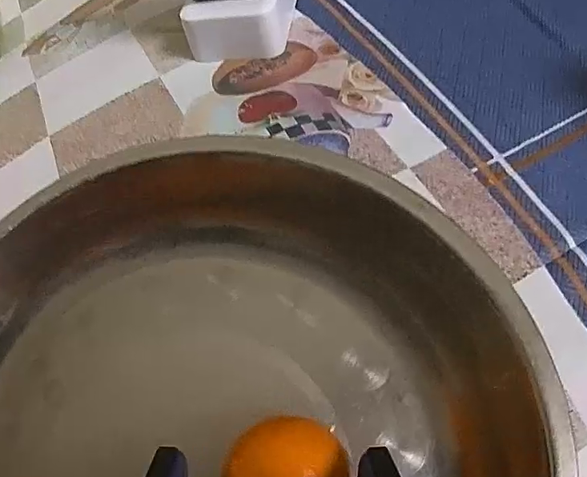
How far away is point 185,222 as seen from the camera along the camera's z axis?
0.585 ft

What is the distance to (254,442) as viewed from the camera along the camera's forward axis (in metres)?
0.115

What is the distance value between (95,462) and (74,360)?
0.040 metres

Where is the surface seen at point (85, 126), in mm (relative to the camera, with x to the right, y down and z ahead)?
(-105, -61, 233)

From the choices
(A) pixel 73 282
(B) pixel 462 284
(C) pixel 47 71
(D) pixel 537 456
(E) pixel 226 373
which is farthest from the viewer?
(C) pixel 47 71

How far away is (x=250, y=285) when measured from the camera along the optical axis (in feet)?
0.565

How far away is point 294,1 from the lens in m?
0.253

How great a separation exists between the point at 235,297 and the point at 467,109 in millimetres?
131

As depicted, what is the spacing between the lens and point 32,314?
0.178 meters

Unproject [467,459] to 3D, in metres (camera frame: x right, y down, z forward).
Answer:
(0.054, 0.065, 0.131)

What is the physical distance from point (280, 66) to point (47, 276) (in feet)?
0.478

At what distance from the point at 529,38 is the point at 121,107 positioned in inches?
8.55

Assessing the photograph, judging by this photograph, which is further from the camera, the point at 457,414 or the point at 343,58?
the point at 343,58

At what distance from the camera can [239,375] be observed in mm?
158

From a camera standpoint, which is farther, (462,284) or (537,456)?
(462,284)

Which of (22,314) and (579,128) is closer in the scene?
(22,314)

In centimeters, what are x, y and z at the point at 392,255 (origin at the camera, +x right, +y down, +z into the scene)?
(3.1, 0.5, 15.4)

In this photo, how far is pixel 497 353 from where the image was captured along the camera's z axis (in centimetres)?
12.8

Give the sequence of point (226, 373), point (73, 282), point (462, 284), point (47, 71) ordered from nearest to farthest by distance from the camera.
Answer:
point (462, 284)
point (226, 373)
point (73, 282)
point (47, 71)

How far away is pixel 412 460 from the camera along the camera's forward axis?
13.6 cm

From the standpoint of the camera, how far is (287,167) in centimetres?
16.3

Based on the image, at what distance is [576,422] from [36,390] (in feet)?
0.646

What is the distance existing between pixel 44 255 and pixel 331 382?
123mm
